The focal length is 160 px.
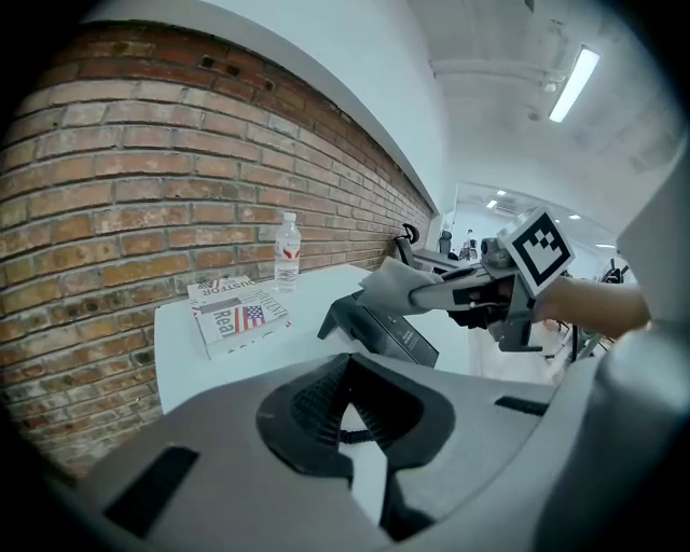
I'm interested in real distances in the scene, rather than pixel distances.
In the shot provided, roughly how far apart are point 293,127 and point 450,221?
3.641 metres

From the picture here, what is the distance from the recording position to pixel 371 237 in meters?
1.043

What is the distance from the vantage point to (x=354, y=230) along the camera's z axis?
33.84 inches

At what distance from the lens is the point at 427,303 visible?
0.644ft

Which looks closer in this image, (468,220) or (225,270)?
(225,270)

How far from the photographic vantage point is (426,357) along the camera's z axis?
0.805 feet

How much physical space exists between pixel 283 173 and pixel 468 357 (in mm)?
714

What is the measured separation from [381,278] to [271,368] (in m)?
0.219

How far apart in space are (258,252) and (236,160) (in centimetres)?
27.6

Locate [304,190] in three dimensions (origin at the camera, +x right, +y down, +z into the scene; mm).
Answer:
(-152, -307, 538)

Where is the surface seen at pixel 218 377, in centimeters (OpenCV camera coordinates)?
(-18.7, 15.0, 17.8)

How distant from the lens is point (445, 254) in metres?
2.289

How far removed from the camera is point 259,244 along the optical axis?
0.469 meters

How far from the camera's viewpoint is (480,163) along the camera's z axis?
77.31 inches

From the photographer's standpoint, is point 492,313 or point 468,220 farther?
point 468,220

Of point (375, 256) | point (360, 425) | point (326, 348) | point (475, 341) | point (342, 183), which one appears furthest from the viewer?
point (475, 341)

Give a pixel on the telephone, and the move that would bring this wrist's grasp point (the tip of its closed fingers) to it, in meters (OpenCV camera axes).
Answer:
[383,329], offset (0.051, 0.035, 0.145)

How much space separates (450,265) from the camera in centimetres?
160.5
